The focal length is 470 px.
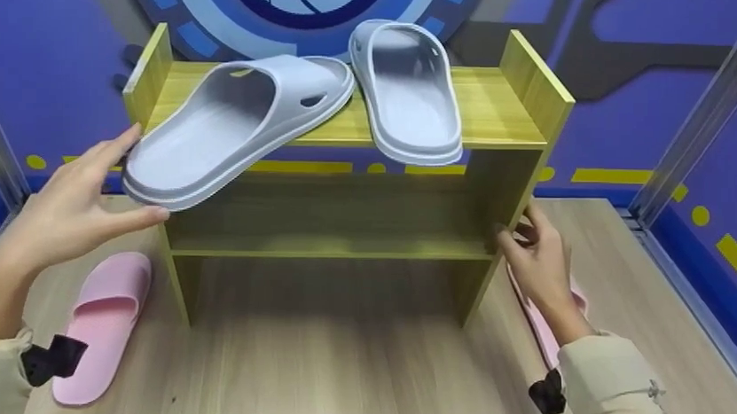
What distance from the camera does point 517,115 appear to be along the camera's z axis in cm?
51.5

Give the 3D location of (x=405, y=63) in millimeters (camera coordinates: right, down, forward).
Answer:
(44, -173, 560)

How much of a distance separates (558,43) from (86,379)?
32.14 inches

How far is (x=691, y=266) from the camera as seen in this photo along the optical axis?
0.930 m

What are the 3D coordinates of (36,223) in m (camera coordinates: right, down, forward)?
(-0.225, 0.013, 0.293)

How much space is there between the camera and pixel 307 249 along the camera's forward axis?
57.9cm

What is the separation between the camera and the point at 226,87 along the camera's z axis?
18.27 inches

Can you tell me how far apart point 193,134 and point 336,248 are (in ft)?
0.787

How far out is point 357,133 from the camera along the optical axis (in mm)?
468

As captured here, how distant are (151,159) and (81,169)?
7.0cm

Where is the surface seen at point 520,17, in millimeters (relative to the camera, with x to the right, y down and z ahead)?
(222, -282, 708)

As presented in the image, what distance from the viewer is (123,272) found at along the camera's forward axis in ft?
2.217

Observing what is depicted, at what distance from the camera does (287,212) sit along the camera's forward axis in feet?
2.003

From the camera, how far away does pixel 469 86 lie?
553mm

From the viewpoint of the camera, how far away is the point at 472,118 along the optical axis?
507 mm
